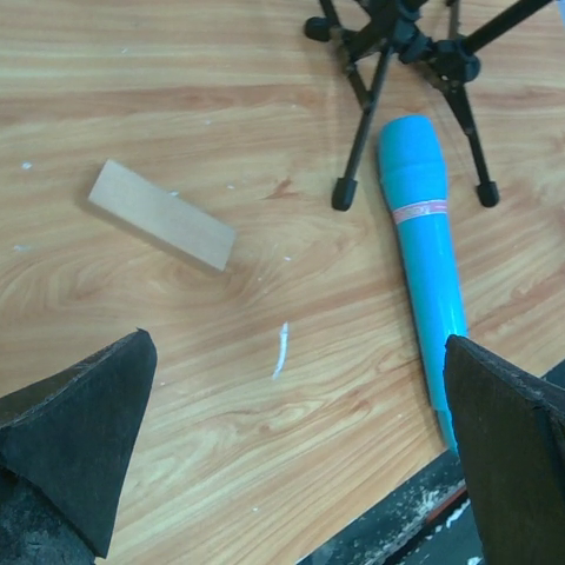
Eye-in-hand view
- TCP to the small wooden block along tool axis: 4.4 inches
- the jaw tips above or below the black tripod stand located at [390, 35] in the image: below
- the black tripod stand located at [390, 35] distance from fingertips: 9.7 inches
